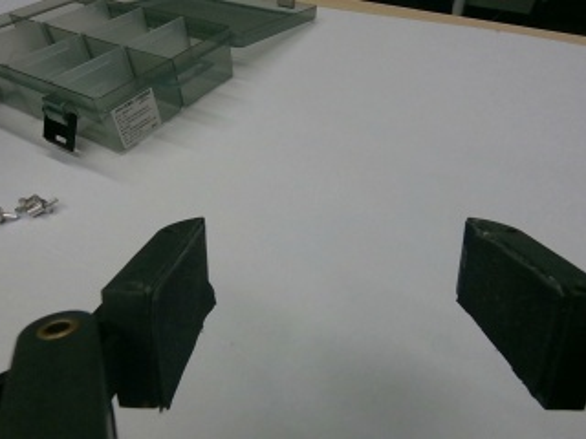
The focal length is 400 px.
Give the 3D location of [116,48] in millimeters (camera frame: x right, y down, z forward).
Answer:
(-129, -125, 290)

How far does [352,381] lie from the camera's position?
0.160 m

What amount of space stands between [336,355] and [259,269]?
5.8 centimetres

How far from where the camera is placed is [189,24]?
325mm

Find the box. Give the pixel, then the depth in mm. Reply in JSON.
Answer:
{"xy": [96, 63], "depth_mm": 278}

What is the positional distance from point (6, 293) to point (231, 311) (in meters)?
0.112

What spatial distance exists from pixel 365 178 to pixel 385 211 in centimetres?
3.0

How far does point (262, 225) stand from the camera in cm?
22.0

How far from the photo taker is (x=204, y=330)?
0.584 feet

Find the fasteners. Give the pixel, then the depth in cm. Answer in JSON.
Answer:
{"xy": [35, 205], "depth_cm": 23.1}

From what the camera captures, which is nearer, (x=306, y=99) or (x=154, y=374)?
(x=154, y=374)

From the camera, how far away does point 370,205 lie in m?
0.229

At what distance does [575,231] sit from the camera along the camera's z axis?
210mm

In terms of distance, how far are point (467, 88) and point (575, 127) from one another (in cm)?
8.2

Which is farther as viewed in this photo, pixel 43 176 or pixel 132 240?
pixel 43 176

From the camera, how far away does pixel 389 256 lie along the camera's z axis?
203 millimetres

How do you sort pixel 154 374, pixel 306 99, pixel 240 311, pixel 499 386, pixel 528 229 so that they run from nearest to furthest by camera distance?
pixel 154 374 < pixel 499 386 < pixel 240 311 < pixel 528 229 < pixel 306 99

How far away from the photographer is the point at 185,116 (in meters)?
0.299

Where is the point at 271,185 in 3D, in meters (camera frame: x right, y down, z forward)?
(-0.013, -0.021, 0.243)
